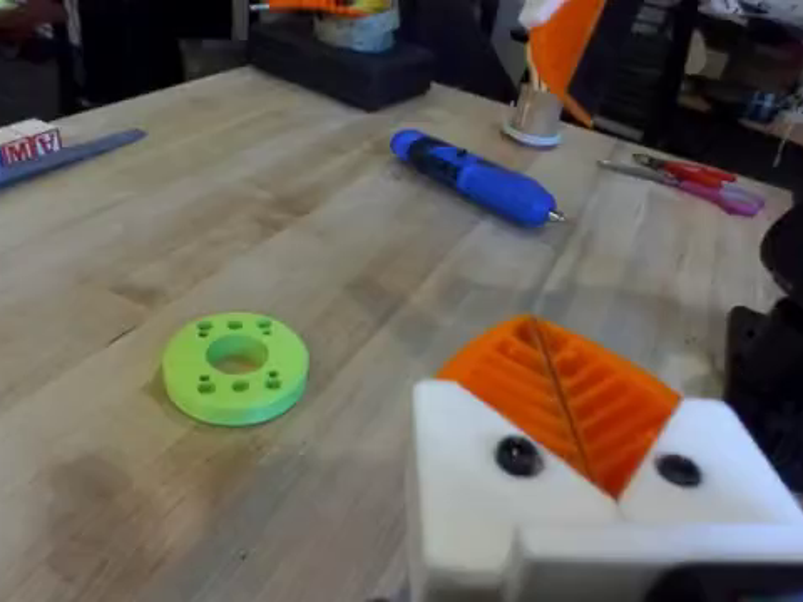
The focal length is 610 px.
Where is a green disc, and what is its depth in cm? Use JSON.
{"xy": [235, 357], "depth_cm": 39.6}
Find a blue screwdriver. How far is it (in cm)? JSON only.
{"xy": [496, 186], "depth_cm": 61.1}
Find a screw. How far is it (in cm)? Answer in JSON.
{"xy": [517, 457], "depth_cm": 11.5}
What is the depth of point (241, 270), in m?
0.49
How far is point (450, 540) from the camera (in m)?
0.10
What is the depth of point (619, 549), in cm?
8.6
